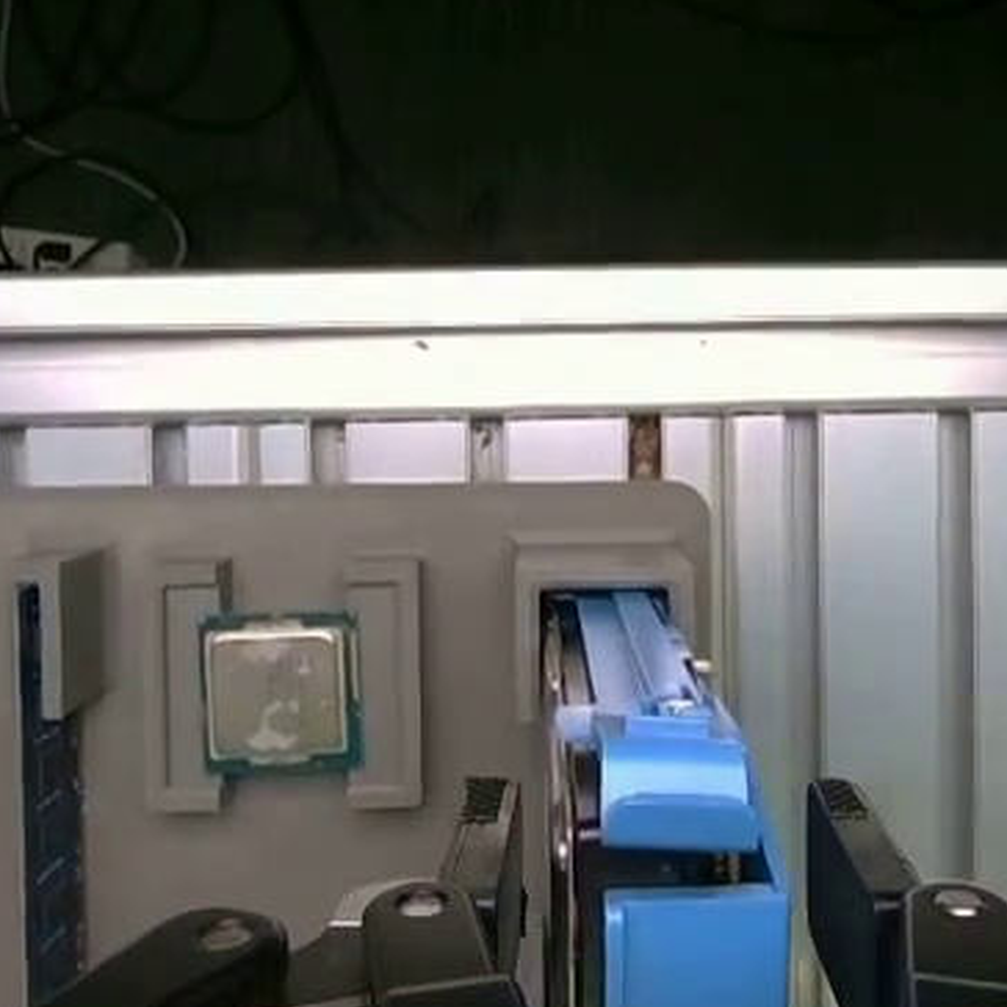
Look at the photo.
Please work out how wide the processor chip at pixel [280, 693] is.
About 1.4 in.
I'd like the distance from the camera to the grey fixture tray at pixel [460, 551].
About 10.6 in.
For this image, determine the depth of the disk at pixel [681, 941].
About 4.7 in.
